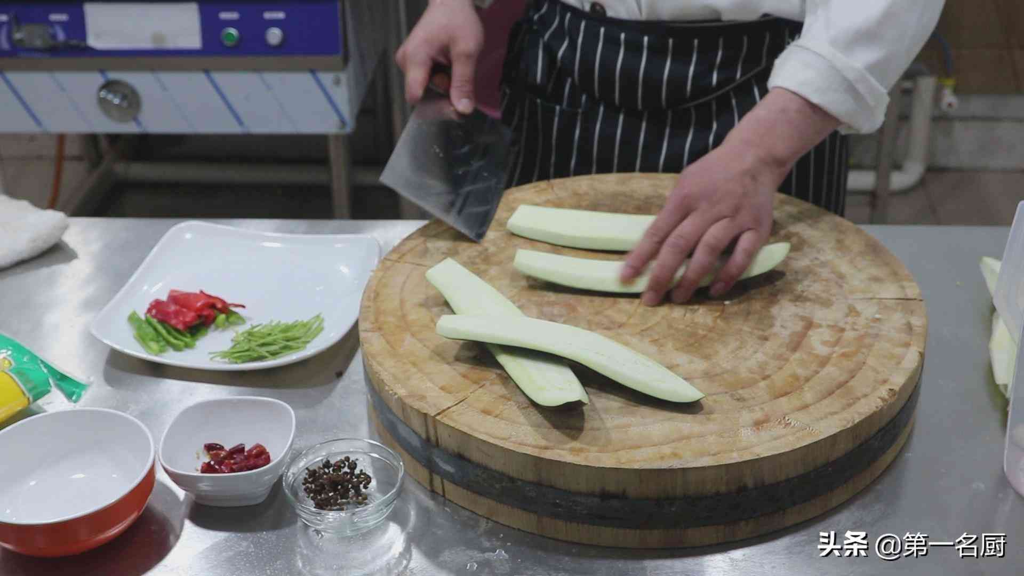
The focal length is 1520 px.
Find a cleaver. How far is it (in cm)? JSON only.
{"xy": [452, 163], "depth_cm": 132.1}
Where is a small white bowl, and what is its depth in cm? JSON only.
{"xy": [228, 433], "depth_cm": 109.9}
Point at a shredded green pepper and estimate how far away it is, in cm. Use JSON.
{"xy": [270, 340], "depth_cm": 120.0}
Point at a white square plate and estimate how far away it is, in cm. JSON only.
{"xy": [246, 283], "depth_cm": 129.7}
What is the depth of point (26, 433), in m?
1.063
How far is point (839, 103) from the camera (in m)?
1.216
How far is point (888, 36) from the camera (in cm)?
121.8
